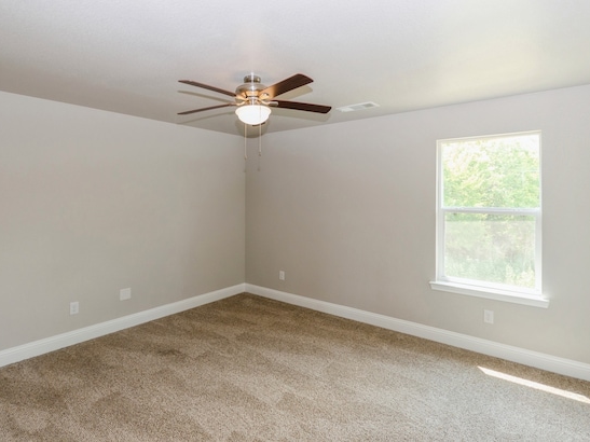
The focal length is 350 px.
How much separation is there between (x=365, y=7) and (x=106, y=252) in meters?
3.55

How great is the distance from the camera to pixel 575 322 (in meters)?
2.93

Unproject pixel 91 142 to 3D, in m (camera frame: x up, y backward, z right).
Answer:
(0.83, -3.67, -2.16)

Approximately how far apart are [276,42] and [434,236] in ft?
8.42

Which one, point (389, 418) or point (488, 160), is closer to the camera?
point (389, 418)

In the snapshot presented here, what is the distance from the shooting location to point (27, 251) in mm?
3260

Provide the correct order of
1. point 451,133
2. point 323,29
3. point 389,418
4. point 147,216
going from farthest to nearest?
point 147,216, point 451,133, point 389,418, point 323,29

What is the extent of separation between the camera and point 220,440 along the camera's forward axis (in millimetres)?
2185

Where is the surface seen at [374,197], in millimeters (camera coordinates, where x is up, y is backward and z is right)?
(275, -4088, 943)

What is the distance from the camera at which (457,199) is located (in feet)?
11.7

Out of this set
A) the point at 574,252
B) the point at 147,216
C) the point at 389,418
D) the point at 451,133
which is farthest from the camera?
the point at 147,216

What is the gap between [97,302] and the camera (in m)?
3.79

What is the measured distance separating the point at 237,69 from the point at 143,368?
264cm

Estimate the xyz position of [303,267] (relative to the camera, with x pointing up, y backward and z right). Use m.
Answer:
(-0.65, -4.80, 0.12)

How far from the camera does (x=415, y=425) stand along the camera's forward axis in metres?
2.34

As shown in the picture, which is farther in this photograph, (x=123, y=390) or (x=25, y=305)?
(x=25, y=305)

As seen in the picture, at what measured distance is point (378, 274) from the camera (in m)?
4.10

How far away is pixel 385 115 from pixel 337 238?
1.59 meters

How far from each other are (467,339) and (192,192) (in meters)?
3.71

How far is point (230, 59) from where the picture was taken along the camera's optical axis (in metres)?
2.33

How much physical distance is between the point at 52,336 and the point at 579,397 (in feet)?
15.2

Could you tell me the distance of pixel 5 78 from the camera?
2.71 m

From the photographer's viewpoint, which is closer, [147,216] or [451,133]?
[451,133]
